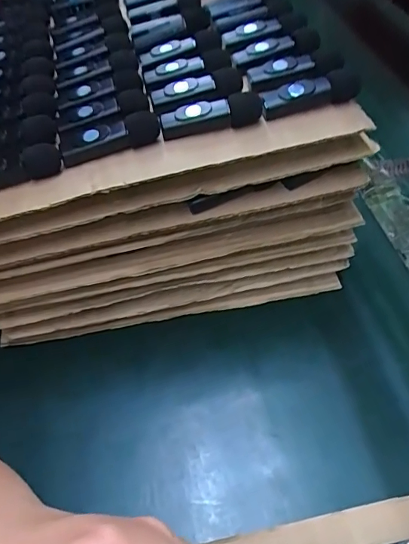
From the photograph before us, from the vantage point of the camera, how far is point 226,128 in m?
0.290

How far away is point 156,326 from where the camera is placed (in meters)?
0.391

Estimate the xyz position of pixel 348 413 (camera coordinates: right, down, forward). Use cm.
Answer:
(10.5, 10.3, 33.0)

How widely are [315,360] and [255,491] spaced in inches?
4.27

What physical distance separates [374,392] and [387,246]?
156mm

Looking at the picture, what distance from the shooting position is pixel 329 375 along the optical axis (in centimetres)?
35.0

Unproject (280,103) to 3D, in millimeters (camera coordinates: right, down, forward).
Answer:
(48, -107, 288)

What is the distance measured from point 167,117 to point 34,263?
0.134m

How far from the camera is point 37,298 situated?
1.115ft

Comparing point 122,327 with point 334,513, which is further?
point 122,327

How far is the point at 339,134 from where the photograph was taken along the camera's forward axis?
27.7 cm

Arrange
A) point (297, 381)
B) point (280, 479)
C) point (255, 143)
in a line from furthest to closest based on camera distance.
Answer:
point (297, 381)
point (280, 479)
point (255, 143)

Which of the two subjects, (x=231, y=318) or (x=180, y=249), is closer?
(x=180, y=249)

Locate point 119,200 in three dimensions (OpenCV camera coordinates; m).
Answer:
(-0.053, -0.044, 0.281)

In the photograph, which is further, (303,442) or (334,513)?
(303,442)

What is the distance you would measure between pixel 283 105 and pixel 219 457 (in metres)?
0.242

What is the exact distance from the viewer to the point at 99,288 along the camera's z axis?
1.133ft

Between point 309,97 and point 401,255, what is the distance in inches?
8.23

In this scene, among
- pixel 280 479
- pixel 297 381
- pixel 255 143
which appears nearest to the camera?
pixel 255 143

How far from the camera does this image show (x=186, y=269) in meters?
0.348

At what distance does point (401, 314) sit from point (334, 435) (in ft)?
0.407

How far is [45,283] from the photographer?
1.082 feet

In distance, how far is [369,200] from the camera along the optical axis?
483 millimetres
